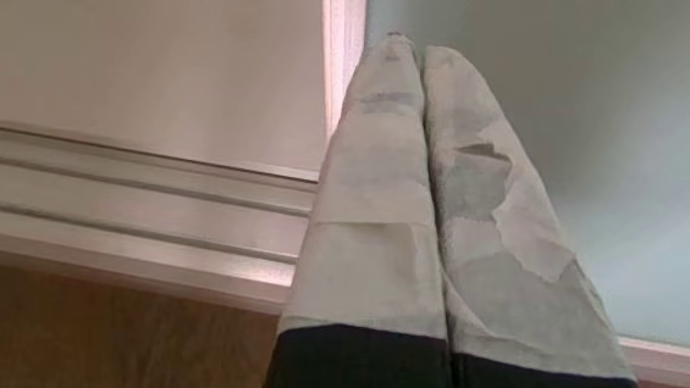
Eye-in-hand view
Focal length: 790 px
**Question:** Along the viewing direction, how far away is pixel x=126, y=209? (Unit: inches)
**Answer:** around 26.0 in

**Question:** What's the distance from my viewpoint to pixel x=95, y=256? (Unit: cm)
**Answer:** around 65.6 cm

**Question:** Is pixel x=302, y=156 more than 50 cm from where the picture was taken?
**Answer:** yes

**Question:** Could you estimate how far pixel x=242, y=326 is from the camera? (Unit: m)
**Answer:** around 0.700 m

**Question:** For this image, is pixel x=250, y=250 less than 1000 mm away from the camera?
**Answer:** yes

